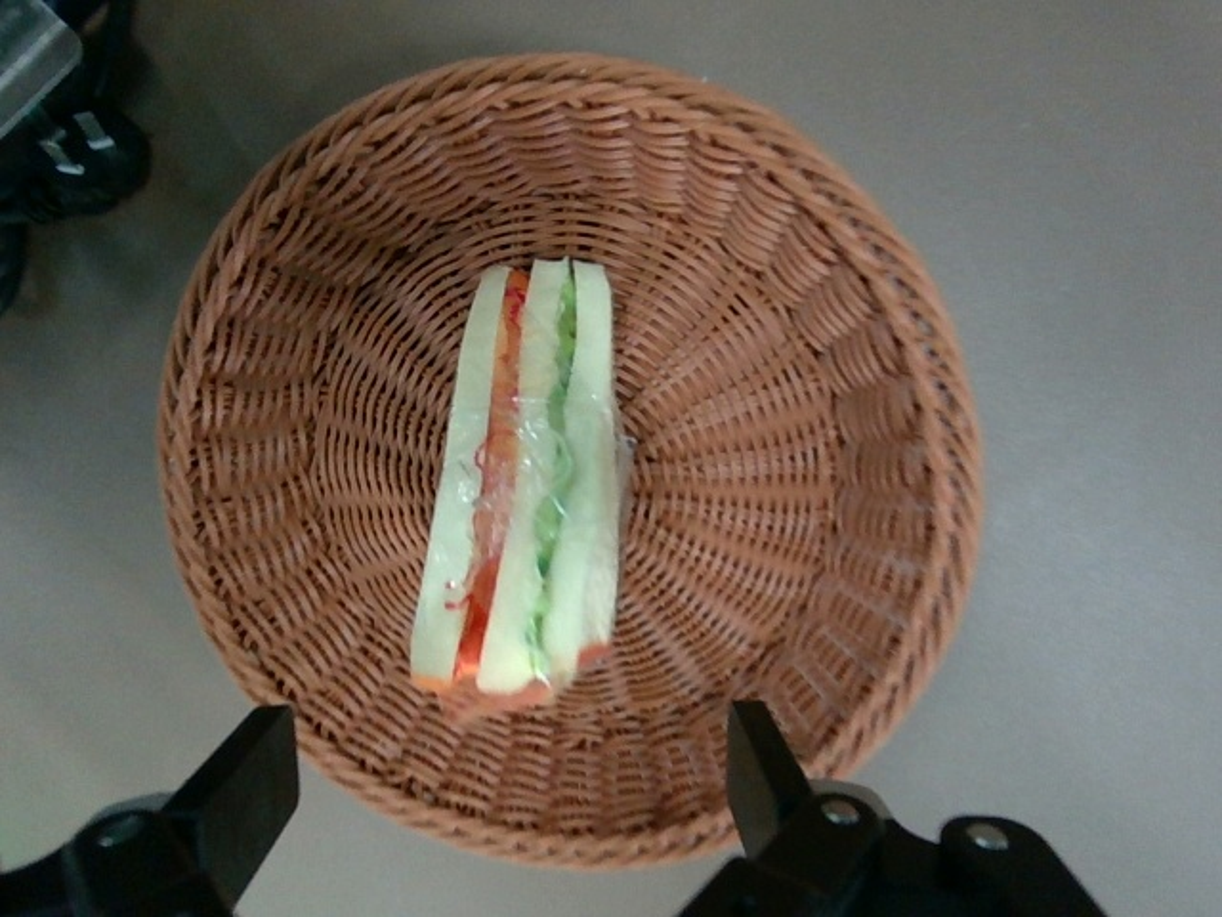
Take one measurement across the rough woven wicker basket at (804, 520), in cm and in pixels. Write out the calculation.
Actual span ~ 28.9 cm
Edge pixels: (228, 664), (908, 249)
Span in the image = sqrt((908 - 228)**2 + (664 - 249)**2) = 797 px
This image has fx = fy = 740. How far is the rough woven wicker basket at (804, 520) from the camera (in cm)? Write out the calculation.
Distance = focal length * actual span / span in the image = 740 * 28.9 / 797 = 26.8 cm
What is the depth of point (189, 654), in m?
0.361
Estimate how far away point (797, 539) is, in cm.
29.0
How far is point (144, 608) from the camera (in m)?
0.359
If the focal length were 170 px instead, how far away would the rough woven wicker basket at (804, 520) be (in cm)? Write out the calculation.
Distance = focal length * actual span / span in the image = 170 * 28.9 / 797 = 6.2 cm
